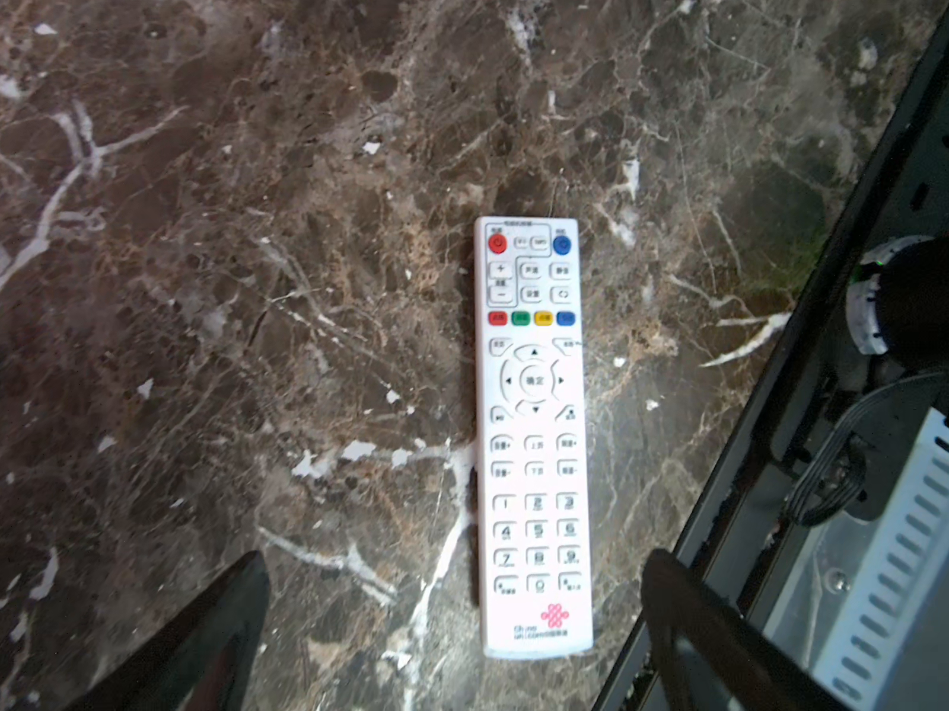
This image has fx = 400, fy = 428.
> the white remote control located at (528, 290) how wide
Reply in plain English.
The span of the white remote control located at (528, 290) from edge to edge is 49 mm.
